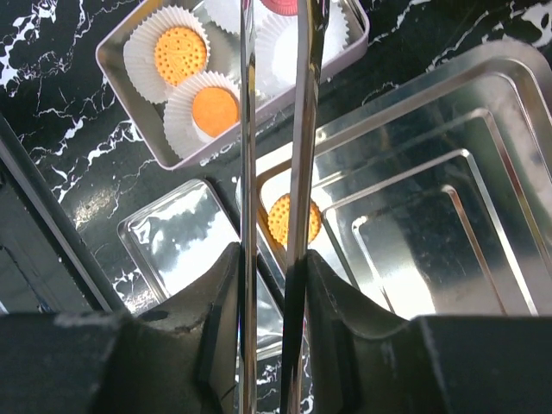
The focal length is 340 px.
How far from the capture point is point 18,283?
41.0 cm

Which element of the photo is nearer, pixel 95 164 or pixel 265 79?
pixel 265 79

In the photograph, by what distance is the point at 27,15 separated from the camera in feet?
1.08

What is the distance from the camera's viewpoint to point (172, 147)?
0.971ft

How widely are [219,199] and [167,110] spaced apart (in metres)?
0.09

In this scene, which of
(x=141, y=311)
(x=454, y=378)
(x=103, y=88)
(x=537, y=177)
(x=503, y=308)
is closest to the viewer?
(x=454, y=378)

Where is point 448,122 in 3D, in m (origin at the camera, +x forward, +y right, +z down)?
(0.265, 0.134, -0.069)

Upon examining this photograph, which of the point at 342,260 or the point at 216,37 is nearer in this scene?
the point at 216,37

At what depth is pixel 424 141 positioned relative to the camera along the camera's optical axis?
272 mm

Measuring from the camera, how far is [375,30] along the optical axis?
0.859 ft

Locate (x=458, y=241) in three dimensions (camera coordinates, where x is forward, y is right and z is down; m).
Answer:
(0.284, 0.151, 0.026)

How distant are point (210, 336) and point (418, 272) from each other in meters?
0.27

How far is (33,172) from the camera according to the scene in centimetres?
37.4

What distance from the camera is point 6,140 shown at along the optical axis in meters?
0.37

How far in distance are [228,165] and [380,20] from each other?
0.17 meters

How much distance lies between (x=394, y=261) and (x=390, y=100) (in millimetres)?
138

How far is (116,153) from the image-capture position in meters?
0.34
